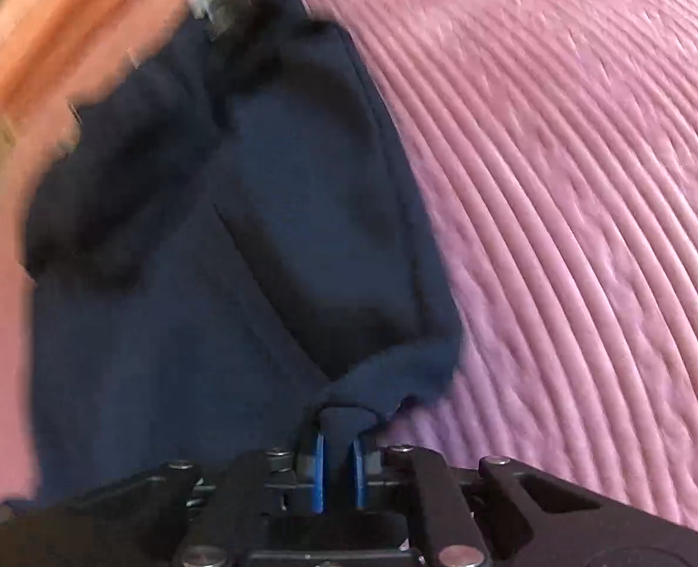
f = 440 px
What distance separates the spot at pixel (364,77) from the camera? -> Roughly 270 millimeters.
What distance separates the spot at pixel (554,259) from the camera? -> Roughly 199 millimeters.
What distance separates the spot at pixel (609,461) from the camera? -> Roughly 158 millimeters.
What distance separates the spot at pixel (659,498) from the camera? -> Roughly 140 millimeters.
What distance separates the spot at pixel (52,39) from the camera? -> Roughly 803 millimeters.
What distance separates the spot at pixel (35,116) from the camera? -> Roughly 908 millimeters.
